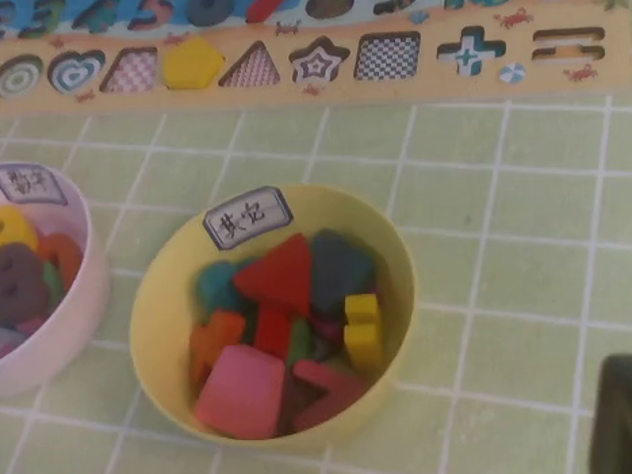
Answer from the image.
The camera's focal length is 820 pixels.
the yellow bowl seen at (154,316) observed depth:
14.0 in
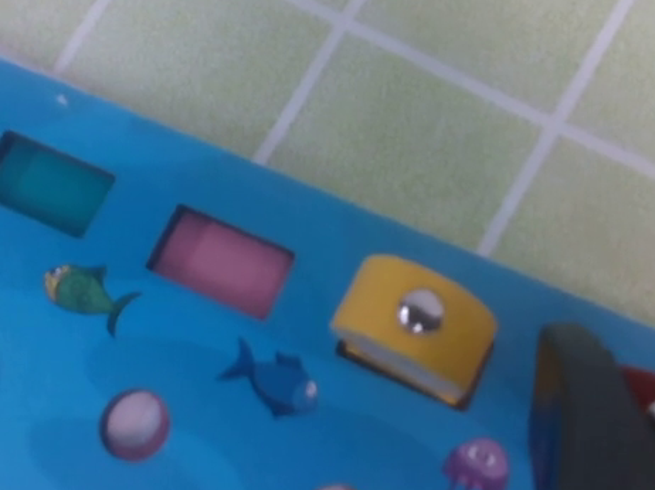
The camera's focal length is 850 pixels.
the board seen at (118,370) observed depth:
6.0 in
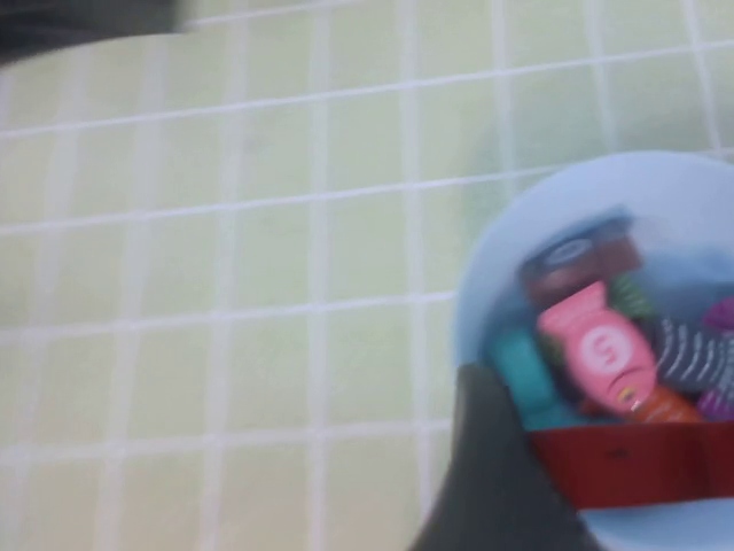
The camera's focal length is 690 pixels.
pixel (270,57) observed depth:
12.7 in
